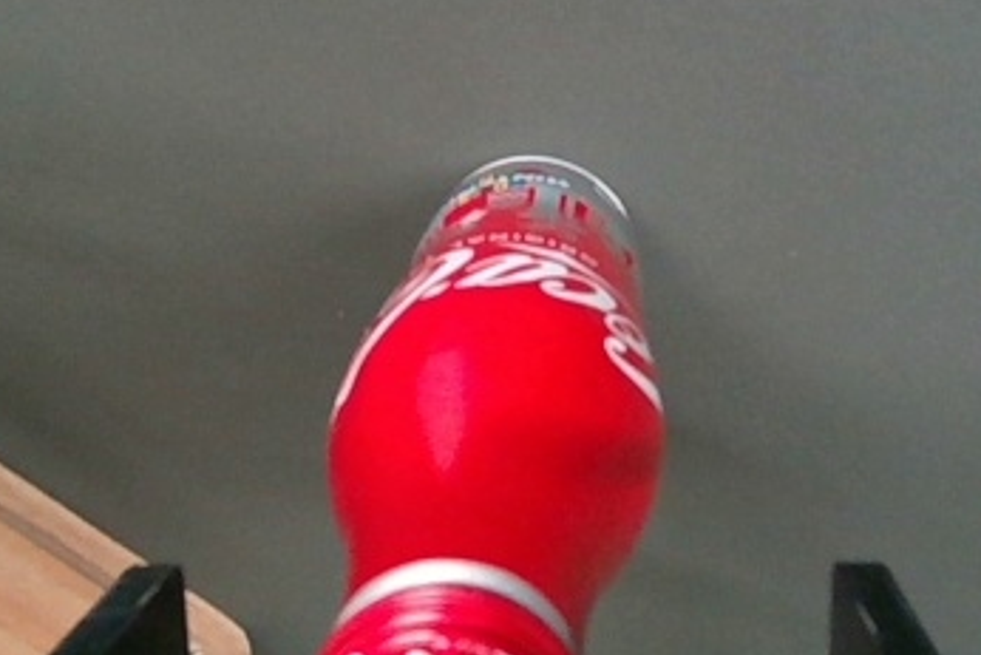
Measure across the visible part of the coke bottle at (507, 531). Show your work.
Actual size ~ 4.1 cm
Edge pixels: (334, 509), (629, 548)
Size in pixels = sqrt((629 - 334)**2 + (548 - 509)**2) = 298 px
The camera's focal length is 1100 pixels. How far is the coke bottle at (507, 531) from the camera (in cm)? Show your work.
Depth = focal length * actual size / size in pixels = 1100 * 4.1 / 298 = 15.1 cm
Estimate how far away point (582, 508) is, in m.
0.144
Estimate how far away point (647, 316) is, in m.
0.283
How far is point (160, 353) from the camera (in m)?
0.284
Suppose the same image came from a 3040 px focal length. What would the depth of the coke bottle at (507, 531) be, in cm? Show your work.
Depth = focal length * actual size / size in pixels = 3040 * 4.1 / 298 = 41.8 cm
